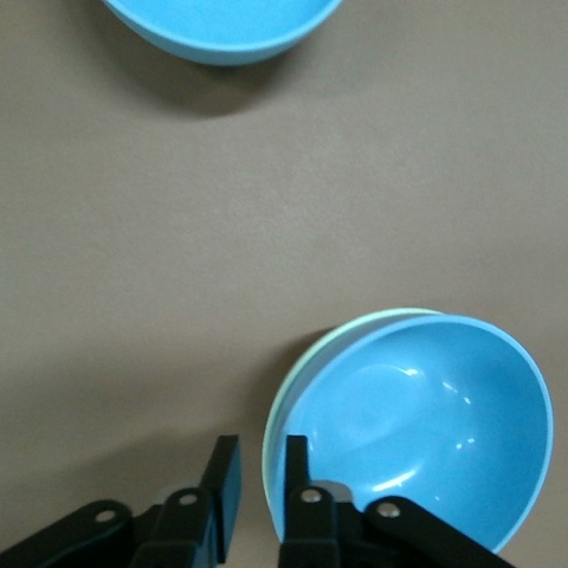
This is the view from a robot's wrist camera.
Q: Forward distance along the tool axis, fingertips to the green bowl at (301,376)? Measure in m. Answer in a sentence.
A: The along-axis distance from the fingertips to the green bowl at (301,376) works out to 0.036 m.
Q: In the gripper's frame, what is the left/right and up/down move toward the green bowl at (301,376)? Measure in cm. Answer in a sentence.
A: Aligning the claw with the green bowl at (301,376) in the end effector's frame takes 1.4 cm to the right and 2.1 cm up.
